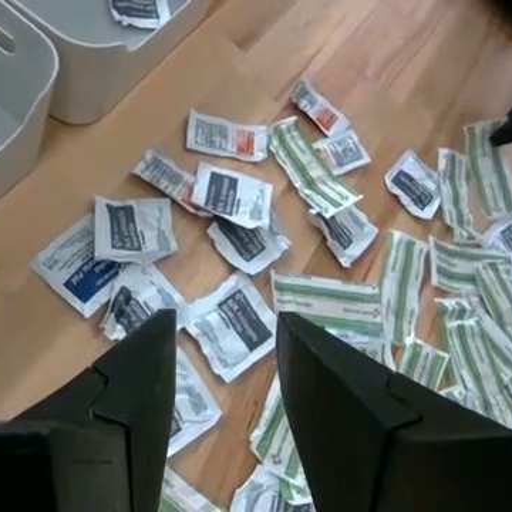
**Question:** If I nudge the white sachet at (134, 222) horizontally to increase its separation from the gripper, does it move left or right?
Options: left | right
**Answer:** left

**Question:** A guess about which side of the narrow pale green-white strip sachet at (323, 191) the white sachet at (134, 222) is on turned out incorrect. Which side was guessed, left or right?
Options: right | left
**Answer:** right

